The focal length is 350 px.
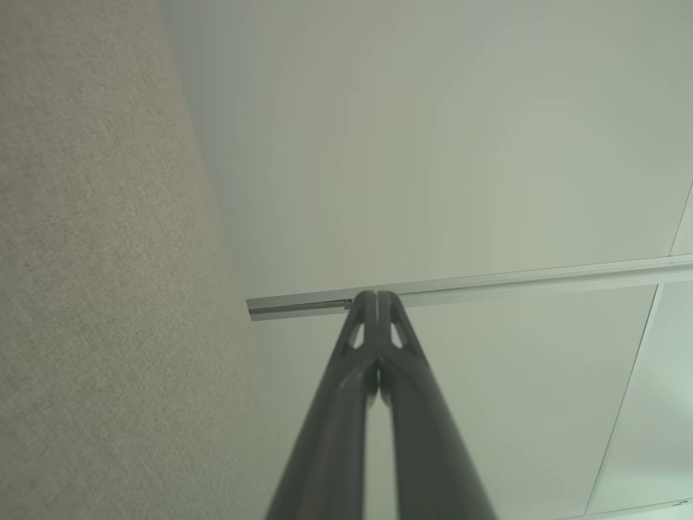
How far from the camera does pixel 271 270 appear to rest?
793mm

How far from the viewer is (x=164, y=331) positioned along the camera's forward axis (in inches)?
10.80

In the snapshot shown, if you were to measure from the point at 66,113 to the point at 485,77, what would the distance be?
2.146ft

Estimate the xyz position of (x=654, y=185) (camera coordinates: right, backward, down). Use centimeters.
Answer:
(69.4, -71.3, -17.2)

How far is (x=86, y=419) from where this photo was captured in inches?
7.54

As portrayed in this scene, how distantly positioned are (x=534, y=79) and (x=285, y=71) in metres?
0.464

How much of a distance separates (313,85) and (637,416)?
1338 mm

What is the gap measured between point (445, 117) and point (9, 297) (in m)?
0.678

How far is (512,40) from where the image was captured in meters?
0.616

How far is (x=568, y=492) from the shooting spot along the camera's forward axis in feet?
3.514

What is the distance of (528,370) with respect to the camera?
3.028 ft

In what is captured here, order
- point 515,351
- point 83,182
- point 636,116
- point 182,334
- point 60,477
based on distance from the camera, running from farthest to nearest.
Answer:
point 515,351 > point 636,116 > point 182,334 > point 83,182 > point 60,477

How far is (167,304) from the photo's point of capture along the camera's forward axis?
0.933ft

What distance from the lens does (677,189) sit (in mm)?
714

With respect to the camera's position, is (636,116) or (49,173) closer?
(49,173)

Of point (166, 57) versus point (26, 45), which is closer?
point (26, 45)

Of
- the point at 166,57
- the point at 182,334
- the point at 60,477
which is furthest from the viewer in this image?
the point at 166,57

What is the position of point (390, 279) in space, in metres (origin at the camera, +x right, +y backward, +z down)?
(0.104, -0.805, 0.046)

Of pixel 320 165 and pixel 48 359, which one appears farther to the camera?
pixel 320 165

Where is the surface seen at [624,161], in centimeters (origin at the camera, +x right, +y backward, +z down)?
(60.0, -69.4, -21.6)

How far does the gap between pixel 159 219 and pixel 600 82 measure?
2.608ft

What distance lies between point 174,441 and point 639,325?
1119 mm

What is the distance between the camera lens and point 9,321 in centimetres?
16.0
